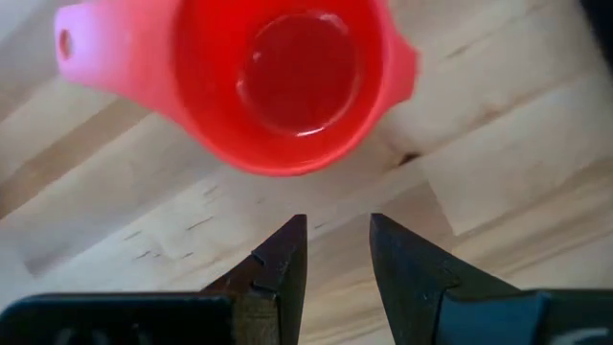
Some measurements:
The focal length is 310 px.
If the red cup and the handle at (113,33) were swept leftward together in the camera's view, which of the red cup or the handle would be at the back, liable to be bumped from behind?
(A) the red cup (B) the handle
A
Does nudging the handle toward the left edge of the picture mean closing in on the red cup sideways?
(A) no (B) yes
A
